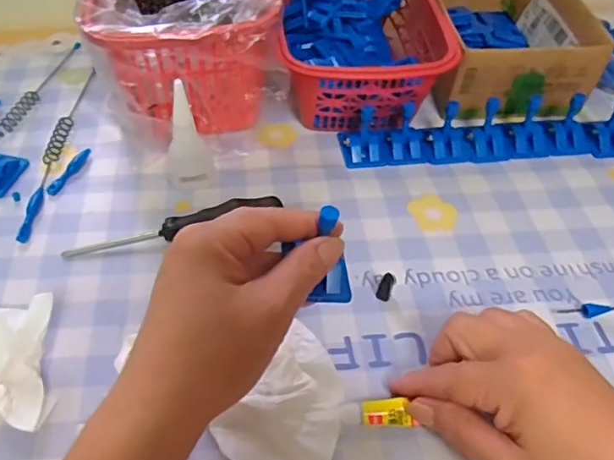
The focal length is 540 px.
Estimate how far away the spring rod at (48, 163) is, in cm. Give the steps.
Opposite edges: (92, 68), (21, 243)
Actual size ≈ 16.7 cm
Apparent size = √((92 − 21)² + (243 − 68)²) = 189 px
Distance = focal length × actual size ÷ apparent size = 540 × 16.7 ÷ 189 = 47.7 cm
